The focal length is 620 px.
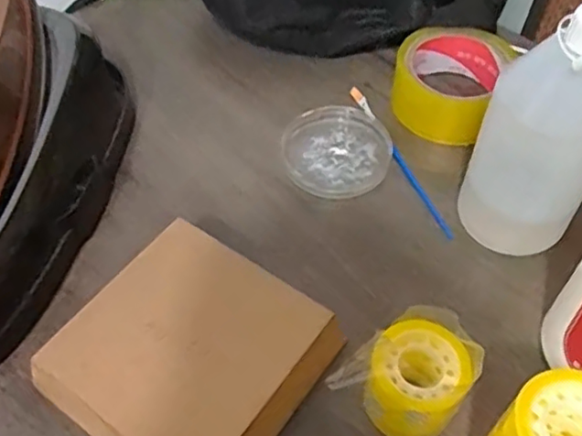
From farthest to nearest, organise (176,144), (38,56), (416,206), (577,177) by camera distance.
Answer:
(176,144), (416,206), (38,56), (577,177)

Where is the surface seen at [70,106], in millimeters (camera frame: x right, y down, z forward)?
(-155, -78, 434)

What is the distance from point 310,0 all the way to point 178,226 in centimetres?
25.3

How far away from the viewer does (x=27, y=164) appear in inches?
15.61

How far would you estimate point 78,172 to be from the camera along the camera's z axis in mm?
434

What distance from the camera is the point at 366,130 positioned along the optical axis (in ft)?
1.66

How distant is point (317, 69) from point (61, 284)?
0.925ft

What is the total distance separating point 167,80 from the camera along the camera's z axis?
551 mm

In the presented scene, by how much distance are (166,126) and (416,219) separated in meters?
0.22

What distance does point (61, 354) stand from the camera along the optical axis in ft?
1.17

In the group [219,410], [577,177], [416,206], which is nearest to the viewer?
[219,410]

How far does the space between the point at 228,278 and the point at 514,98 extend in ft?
0.66

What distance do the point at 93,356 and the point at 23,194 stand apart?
11.7cm

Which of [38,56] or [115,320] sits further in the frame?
[38,56]

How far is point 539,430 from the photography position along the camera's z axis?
0.863ft

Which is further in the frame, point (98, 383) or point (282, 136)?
point (282, 136)

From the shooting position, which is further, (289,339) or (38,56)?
(38,56)

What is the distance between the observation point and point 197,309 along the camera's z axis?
0.37 meters

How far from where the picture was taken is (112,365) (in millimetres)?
349

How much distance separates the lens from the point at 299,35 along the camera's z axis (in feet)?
1.80

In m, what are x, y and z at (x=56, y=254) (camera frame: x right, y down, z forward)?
(-0.157, 0.024, 0.413)

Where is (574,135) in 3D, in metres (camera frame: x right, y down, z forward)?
(0.161, -0.047, 0.352)

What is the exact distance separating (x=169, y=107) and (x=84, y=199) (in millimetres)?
134
